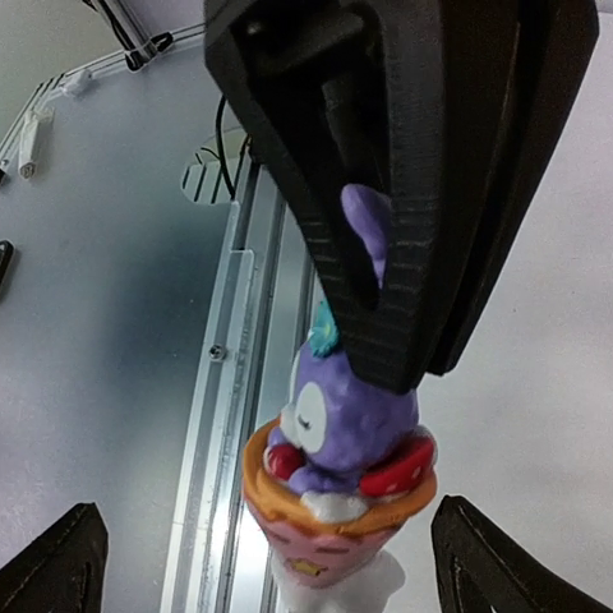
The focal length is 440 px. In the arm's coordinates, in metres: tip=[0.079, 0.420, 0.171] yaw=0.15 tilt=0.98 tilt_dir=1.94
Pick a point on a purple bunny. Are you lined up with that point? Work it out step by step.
Purple bunny: at (350, 409)
Spot straight below the gripper: (267, 530)
Offset right in the picture ≈ 0.023 m
Offset up in the picture ≈ 0.024 m
Picture right, in the arm's axes = (cos(yaw), sin(yaw)) = (cos(0.15), sin(0.15)) = (0.989, 0.149)
Picture up, in the arm's axes = (-sin(yaw), cos(yaw)) = (-0.149, 0.989)
Move = offset right × picture right + offset up × picture up = 0.023 × (0.989, 0.149) + 0.024 × (-0.149, 0.989) = (0.019, 0.027) m
Target = tip + move = (0.079, 0.420) + (0.019, 0.027) = (0.098, 0.447) m
Length of the move = √(0.019² + 0.027²) = 0.033 m
Lined up (within 0.02 m)? 0.033 ≥ 0.02, so no
